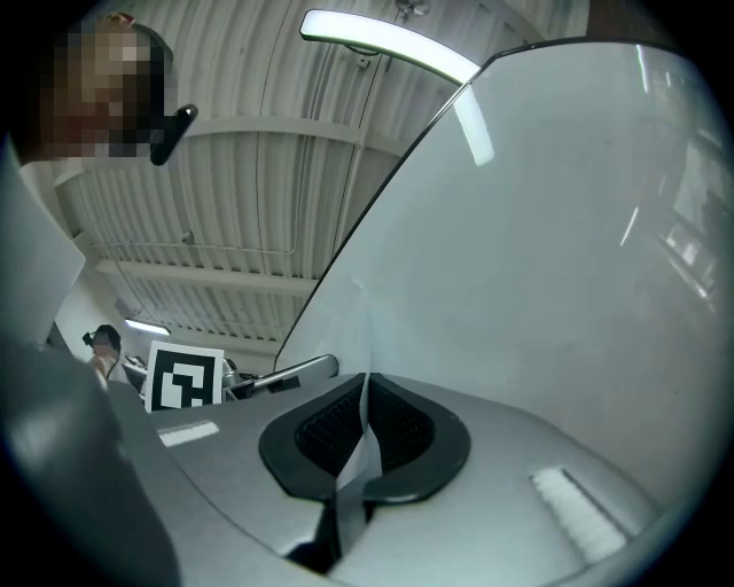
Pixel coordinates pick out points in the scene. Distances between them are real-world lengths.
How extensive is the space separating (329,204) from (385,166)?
0.554 meters

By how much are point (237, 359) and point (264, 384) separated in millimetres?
3305

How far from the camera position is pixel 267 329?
7.788 feet

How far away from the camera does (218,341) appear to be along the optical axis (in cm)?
228.8

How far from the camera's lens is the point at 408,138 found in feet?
3.490

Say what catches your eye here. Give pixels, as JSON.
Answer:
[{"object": "paper", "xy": [358, 455]}]

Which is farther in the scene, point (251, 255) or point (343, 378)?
point (251, 255)

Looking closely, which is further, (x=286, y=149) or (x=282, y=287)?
(x=282, y=287)

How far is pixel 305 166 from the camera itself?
3.673 feet

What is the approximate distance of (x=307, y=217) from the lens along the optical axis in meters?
1.406

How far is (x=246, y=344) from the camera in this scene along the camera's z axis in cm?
246.0

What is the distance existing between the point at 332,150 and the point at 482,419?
4.962 ft

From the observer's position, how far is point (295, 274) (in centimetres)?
183.0

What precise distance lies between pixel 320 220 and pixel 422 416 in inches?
62.78

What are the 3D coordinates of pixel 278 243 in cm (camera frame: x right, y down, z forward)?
(-87.8, -43.1, 153.7)

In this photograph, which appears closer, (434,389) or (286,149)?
(434,389)

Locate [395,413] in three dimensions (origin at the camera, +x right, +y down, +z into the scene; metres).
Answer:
(0.013, 0.064, 0.076)

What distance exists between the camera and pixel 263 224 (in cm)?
137.5
